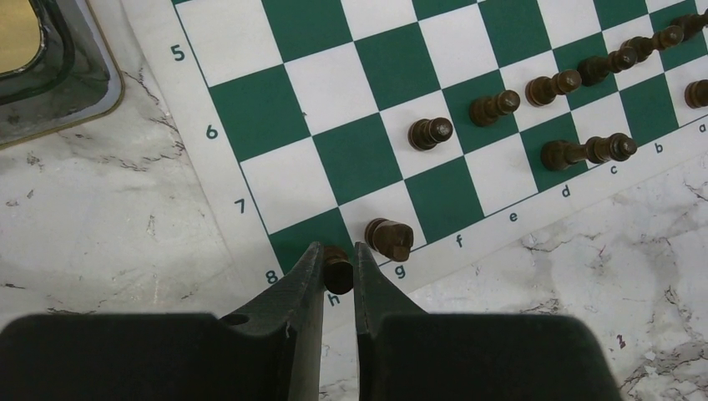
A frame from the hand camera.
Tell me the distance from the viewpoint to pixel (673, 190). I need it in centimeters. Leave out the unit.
23.1
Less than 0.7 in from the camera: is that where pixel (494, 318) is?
no
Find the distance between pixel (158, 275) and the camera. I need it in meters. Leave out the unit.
0.166
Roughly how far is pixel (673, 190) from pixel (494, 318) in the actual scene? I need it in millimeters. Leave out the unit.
275
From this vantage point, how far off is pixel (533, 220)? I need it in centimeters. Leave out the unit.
20.7
